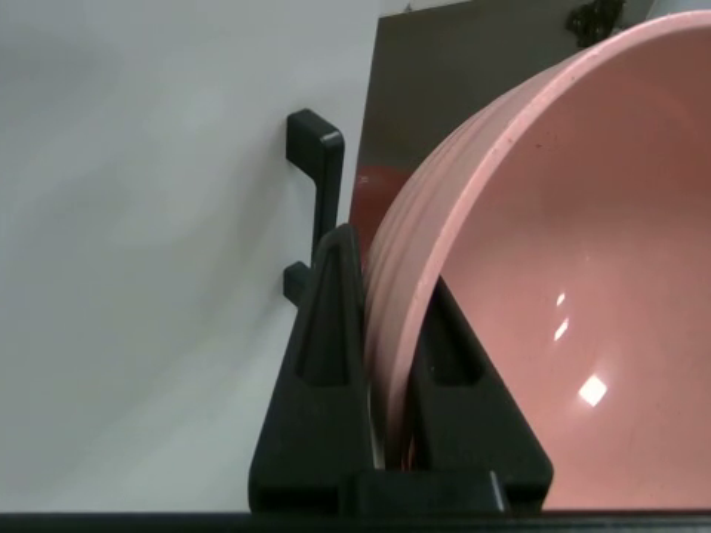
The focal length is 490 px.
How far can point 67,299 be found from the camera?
0.162 metres

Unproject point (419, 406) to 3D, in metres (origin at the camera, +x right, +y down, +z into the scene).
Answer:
(0.010, 0.021, 0.073)

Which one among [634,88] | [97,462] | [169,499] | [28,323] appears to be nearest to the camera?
[634,88]

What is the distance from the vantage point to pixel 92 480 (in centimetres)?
22.3

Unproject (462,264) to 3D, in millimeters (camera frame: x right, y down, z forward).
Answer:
(33, -1, 149)

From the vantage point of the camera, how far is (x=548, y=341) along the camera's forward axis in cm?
16.4

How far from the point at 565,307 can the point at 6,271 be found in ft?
0.583

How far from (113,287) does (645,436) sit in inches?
7.40

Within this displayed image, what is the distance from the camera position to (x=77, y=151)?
0.138m

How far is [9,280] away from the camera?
0.143 meters

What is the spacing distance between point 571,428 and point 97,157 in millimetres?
173

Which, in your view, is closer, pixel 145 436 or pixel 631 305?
pixel 631 305

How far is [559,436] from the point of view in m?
0.160

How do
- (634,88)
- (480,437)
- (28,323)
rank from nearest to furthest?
1. (480,437)
2. (634,88)
3. (28,323)

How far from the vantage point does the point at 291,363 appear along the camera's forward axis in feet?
0.259

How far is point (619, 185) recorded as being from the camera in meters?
0.147

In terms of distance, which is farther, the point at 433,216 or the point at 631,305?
the point at 631,305

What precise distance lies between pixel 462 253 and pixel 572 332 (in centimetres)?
5.1

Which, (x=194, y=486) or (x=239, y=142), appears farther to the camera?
(x=194, y=486)

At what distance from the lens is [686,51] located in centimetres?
10.4

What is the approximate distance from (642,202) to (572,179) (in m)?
0.024

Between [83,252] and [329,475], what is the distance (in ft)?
0.431

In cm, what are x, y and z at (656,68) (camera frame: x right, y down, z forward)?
(6.8, -4.5, 11.2)
